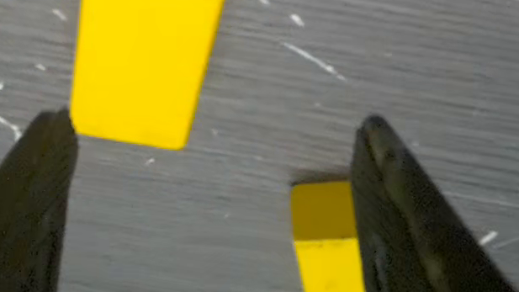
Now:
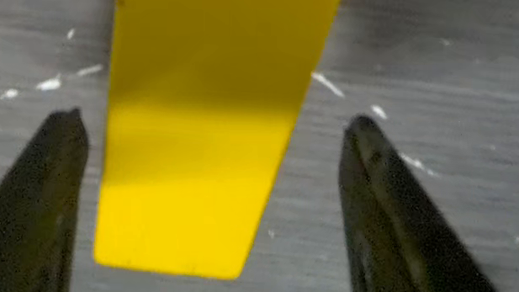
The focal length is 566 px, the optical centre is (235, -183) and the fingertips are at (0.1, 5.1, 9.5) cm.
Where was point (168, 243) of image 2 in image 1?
[126, 116]
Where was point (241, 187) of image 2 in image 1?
[181, 69]
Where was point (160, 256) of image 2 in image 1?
[121, 126]
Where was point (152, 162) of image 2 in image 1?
[115, 46]
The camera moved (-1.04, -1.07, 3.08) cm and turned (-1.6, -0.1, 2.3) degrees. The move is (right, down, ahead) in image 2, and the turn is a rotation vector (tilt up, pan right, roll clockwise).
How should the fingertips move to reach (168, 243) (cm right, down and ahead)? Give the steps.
Same point in image 1: (126, 116)
Lens distortion: small
Corrected for the turn = (126, 116) rotated by (1.6, 0.1, -2.3) degrees = (140, 100)
Shift in y = 100 − 243 = -143 px
Pixels from centre = 100 − (-183) = 283 px
Depth = (focal length × move down − pixels from centre × move ahead) / shift = (566 × (-1.07) − 283 × 3.08) / (-143) = (-605.62 − 871.64) / (-143) = -1477.26 / (-143) = 10.3 cm
Right of the camera ≈ -1.2 cm
Down from the camera ≈ 7.2 cm
Offset = (right, down, depth) − fingertips = (-1.2, 7.2, 10.3) − (0.1, 5.1, 9.5) = (-1.3, 2.1, 0.8) cm
Between the fingers? no
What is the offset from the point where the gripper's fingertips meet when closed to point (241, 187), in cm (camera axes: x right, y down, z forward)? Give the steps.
Same point in image 1: (181, 69)
Lens distortion: small
Corrected for the turn = (181, 69) rotated by (1.6, 0.1, -2.3) degrees = (192, 52)
Shift in y = 52 − 187 = -135 px
Pixels from centre = 52 − (-183) = 235 px
Depth = (focal length × move down − pixels from centre × move ahead) / shift = (566 × (-1.07) − 235 × 3.08) / (-135) = (-605.62 − 723.8) / (-135) = -1329.42 / (-135) = 9.8 cm
Right of the camera ≈ 0.1 cm
Down from the camera ≈ 6.0 cm
Offset = (right, down, depth) − fingertips = (0.1, 6.0, 9.8) − (0.1, 5.1, 9.5) = (0.0, 0.9, 0.3) cm
Between the fingers? yes
